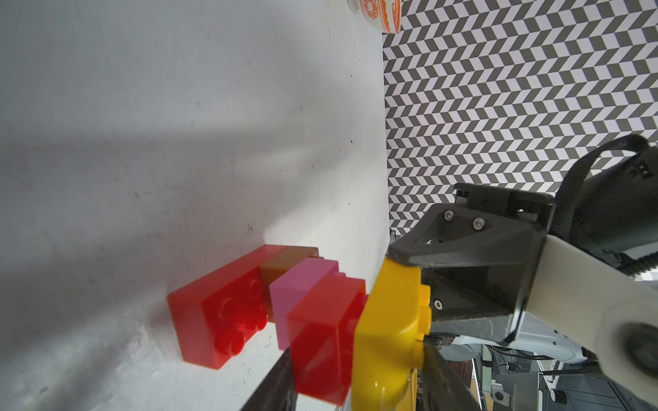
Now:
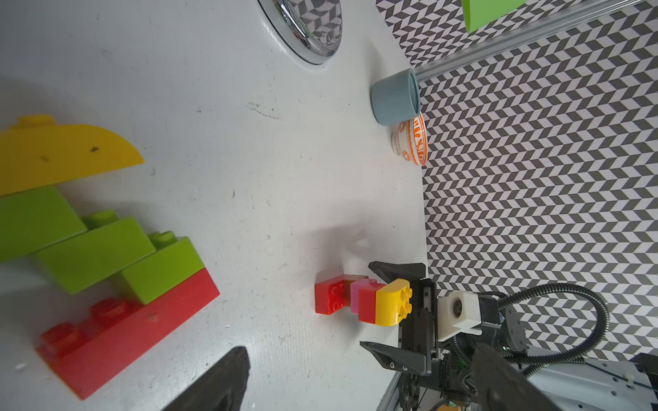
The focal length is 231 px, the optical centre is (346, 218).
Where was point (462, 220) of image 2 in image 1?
[429, 114]
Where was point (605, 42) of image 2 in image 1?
out of view
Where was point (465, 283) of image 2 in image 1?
[427, 193]
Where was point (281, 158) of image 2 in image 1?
out of view
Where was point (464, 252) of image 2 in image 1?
[428, 156]
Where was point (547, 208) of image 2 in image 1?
[532, 93]
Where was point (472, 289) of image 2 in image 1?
[434, 200]
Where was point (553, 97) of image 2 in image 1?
out of view
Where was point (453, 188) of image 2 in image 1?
[423, 68]
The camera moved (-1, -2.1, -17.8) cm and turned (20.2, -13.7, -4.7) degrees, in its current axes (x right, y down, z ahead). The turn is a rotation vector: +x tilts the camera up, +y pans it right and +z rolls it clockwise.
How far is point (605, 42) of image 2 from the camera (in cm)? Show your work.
In image 1: out of view, so can't triangulate
Depth ≈ 54.0 cm
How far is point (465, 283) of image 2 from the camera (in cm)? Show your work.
In image 1: (427, 193)
Lens distortion: small
Corrected for the turn = (427, 193) rotated by (-20.2, 13.7, 4.7) degrees = (499, 289)
Disparity in x = 499 - 465 = 34 px
Pixels from centre = 499 - 346 = 153 px
Depth = (focal length × move right - pixels from centre × move ahead) / disparity = (231 × (-1) - 153 × (-17.8)) / 34 = (-231 - (-2723.4)) / 34 = 2492.4 / 34 = 73.3 cm
